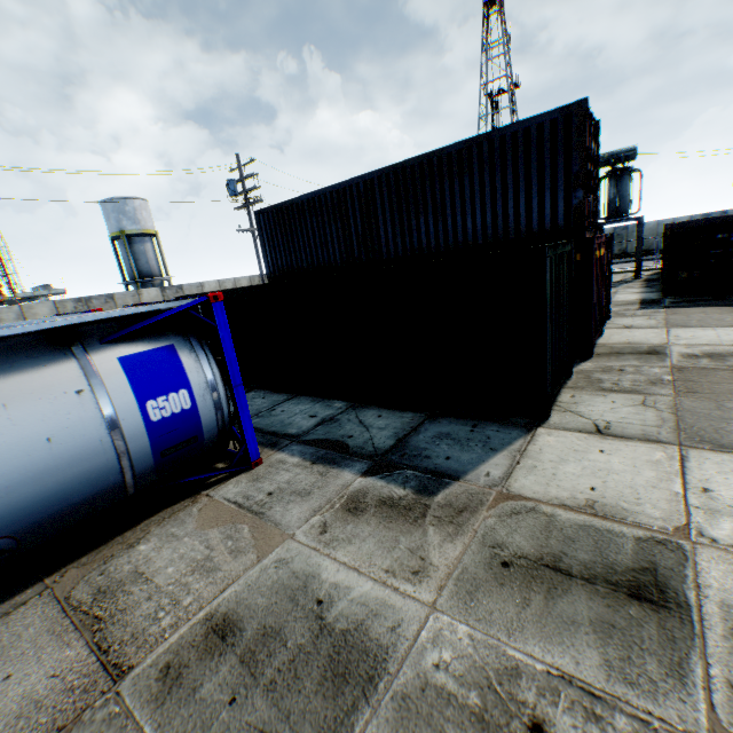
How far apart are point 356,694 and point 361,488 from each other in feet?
8.77

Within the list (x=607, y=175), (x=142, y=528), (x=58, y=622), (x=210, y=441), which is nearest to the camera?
(x=58, y=622)

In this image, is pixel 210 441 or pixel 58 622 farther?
pixel 210 441

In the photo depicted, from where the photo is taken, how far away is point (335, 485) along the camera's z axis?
5.54 m

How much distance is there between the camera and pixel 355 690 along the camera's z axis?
9.21ft

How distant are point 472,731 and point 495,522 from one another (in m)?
2.09

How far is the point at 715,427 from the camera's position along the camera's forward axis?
5.57m

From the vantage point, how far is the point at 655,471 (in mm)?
4789

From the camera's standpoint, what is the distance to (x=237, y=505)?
17.6ft

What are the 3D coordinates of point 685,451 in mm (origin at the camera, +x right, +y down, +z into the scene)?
(4440, 1188, 5102)

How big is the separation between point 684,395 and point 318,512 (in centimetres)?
687

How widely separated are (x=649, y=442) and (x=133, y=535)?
752 cm

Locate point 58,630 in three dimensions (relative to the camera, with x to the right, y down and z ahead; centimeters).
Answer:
(-312, 268, 372)

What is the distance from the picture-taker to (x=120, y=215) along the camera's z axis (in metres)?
34.7

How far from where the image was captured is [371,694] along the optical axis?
276 centimetres

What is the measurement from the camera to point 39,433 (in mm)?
4117

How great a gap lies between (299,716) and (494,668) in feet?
4.92

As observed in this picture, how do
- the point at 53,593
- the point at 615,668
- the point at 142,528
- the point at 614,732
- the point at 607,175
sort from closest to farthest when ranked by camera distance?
the point at 614,732
the point at 615,668
the point at 53,593
the point at 142,528
the point at 607,175

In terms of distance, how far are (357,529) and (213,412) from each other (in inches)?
115

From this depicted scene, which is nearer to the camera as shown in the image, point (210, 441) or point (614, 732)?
point (614, 732)

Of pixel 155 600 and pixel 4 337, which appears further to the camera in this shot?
pixel 4 337

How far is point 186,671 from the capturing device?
3.13 m

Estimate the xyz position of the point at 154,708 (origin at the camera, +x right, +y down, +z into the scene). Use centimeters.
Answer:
(-167, 269, 288)
